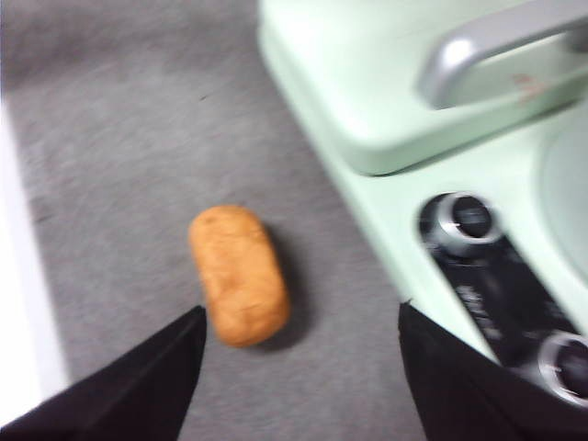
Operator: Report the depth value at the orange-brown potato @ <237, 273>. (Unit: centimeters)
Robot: Close to 24.0 centimeters.
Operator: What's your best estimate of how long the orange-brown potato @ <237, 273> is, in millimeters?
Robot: That's around 88 millimeters.
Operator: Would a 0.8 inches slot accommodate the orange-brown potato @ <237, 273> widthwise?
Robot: No.
